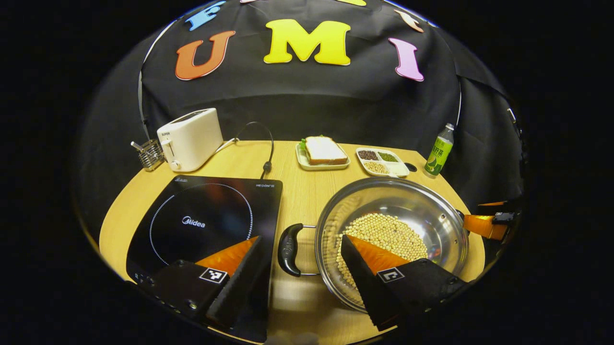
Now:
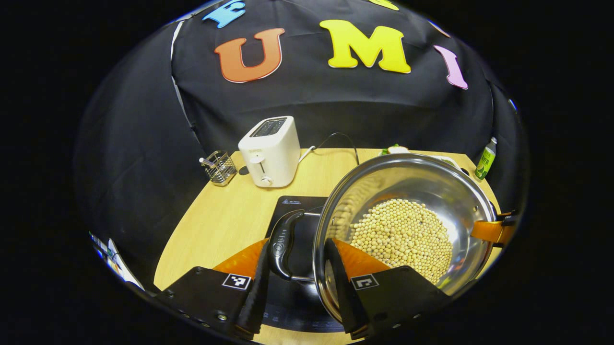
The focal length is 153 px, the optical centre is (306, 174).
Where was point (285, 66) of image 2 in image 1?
[226, 64]
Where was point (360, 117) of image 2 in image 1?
[287, 110]
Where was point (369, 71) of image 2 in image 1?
[304, 64]
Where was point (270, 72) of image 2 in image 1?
[212, 70]
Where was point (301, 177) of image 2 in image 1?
[210, 164]
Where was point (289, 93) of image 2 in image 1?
[222, 88]
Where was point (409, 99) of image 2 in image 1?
[345, 91]
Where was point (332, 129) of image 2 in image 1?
[259, 122]
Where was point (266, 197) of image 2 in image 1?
hidden
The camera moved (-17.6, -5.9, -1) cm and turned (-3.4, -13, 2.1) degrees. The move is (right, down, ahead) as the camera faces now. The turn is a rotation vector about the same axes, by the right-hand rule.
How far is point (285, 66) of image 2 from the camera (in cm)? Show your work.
Same point in image 1: (226, 64)
Lens distortion: too large to triangulate
Depth ~ 43.8 cm
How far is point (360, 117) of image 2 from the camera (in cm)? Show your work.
Same point in image 1: (287, 110)
Lens distortion: too large to triangulate
Depth ~ 54.3 cm
